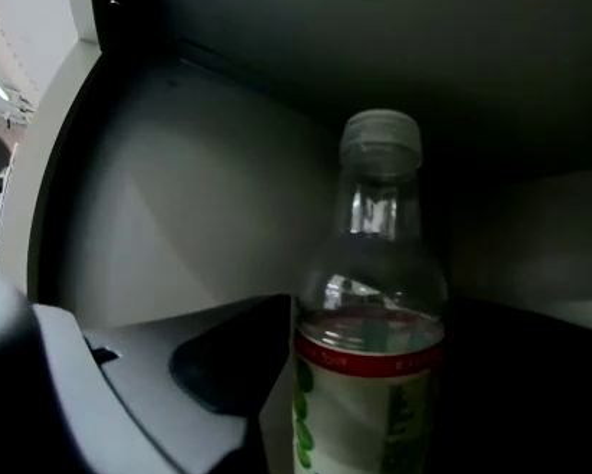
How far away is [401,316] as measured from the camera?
6.7 centimetres

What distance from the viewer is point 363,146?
7.7 cm

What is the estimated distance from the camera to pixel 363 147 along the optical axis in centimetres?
7.8

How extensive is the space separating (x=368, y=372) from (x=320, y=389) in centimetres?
2.1

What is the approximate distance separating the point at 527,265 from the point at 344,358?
0.26 metres

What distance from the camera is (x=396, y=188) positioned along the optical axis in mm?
77

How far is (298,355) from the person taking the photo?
0.09m

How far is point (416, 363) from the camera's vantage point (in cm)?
6.2

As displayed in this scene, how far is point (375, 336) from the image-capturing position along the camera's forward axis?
2.60 inches

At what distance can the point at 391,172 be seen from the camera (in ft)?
0.25

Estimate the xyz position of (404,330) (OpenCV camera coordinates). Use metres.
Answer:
(0.034, 0.033, 0.065)

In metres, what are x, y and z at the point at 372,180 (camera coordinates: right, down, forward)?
(0.029, -0.022, 0.080)

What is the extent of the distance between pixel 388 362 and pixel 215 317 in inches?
2.16

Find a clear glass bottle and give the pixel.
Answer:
(369, 401)
